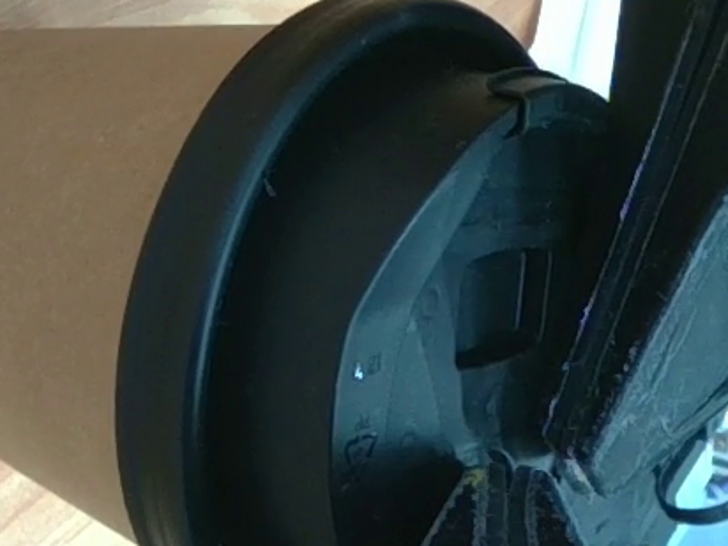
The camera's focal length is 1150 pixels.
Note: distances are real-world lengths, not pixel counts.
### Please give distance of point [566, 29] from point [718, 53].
roughly 22.2 centimeters

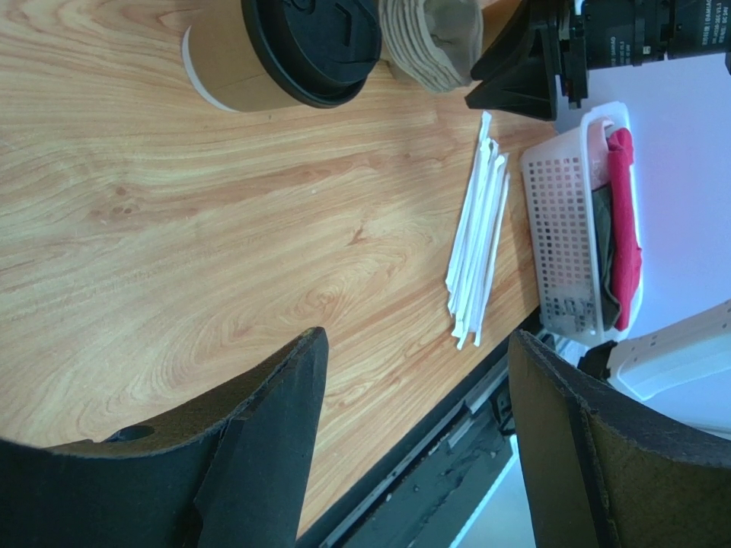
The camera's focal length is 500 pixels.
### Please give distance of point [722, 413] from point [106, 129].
roughly 98.4 centimeters

